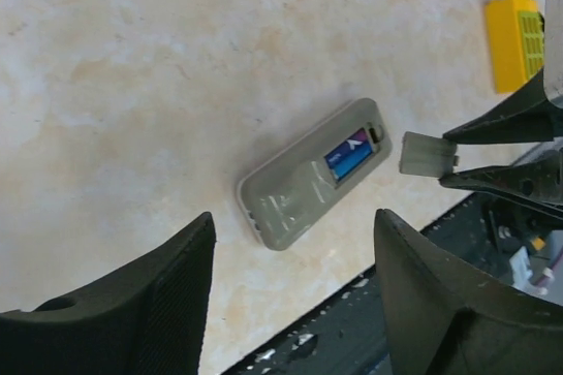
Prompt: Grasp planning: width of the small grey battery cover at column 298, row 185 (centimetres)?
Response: My estimate is 4.7 cm.

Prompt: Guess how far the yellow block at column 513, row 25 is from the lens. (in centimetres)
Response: Around 46.3 cm.

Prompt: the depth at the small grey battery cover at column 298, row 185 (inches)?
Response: Looks like 10.7 in.

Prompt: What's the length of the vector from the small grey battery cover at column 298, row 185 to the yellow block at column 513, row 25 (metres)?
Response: It's about 0.335 m.

